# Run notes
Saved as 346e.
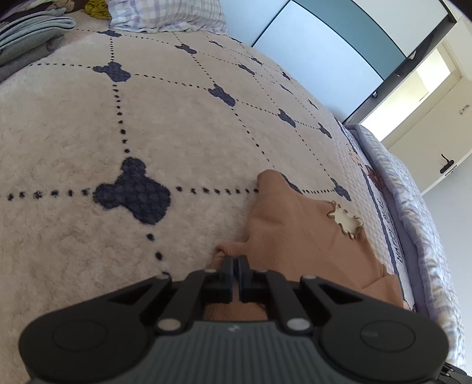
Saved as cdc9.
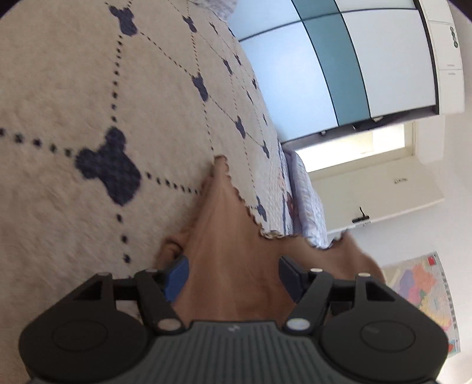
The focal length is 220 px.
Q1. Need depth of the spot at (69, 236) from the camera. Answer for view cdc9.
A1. About 107 millimeters.

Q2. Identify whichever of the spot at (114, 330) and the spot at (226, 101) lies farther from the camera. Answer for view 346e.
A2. The spot at (226, 101).

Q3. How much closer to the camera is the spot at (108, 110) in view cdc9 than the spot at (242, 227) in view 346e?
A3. 52 millimeters.

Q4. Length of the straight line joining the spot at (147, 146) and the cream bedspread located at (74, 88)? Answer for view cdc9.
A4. About 95 millimeters.

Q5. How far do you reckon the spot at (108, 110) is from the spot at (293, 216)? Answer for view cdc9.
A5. About 863 millimeters.

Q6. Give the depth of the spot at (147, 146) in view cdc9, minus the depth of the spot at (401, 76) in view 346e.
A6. -862 millimeters.

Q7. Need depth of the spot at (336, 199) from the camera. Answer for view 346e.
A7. About 399 millimeters.

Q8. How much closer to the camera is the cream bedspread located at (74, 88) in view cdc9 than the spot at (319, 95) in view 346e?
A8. 1241 millimeters.

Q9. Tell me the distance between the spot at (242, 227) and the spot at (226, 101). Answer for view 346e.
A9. About 261 millimeters.

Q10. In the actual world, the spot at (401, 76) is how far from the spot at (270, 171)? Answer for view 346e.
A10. About 1735 millimeters.

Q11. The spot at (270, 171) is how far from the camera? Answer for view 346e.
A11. About 247 millimeters.

